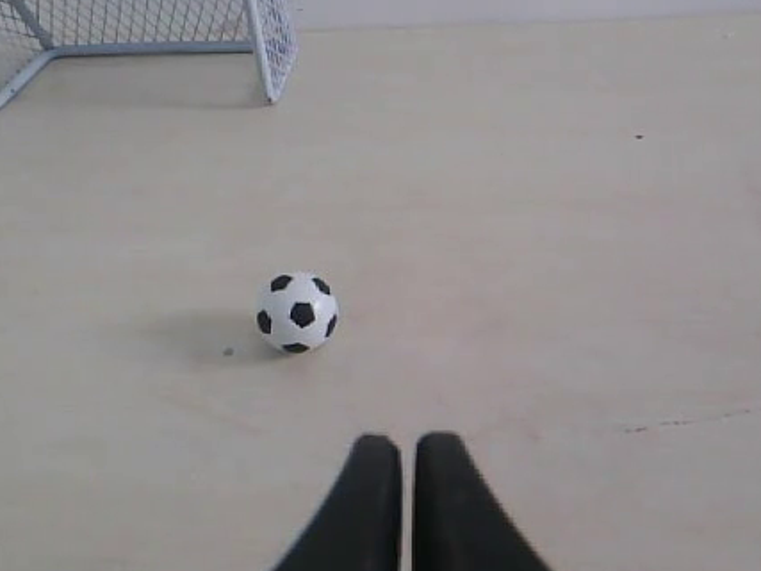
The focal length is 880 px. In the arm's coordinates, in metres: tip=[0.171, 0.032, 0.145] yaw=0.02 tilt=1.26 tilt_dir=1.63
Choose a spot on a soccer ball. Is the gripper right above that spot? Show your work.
Soccer ball: pixel (296, 311)
Where the gripper would land: below the image
Gap right in the image: about -0.061 m
Gap up in the image: about 0.204 m
Image right, in the arm's axes = (cos(yaw), sin(yaw)) = (cos(0.02), sin(0.02)) = (1.000, 0.020)
Image up, in the arm's axes = (-sin(yaw), cos(yaw)) = (-0.020, 1.000)
Move = gap right * image right + gap up * image up = -0.061 * (1.000, 0.020) + 0.204 * (-0.020, 1.000) = (-0.065, 0.203) m
Target = tip + move = (0.171, 0.032) + (-0.065, 0.203) = (0.106, 0.235) m
Length of the move = sqrt((-0.065)^2 + 0.203^2) = 0.213 m
Lined up (within 0.02 m)? 0.213 >= 0.02, so no
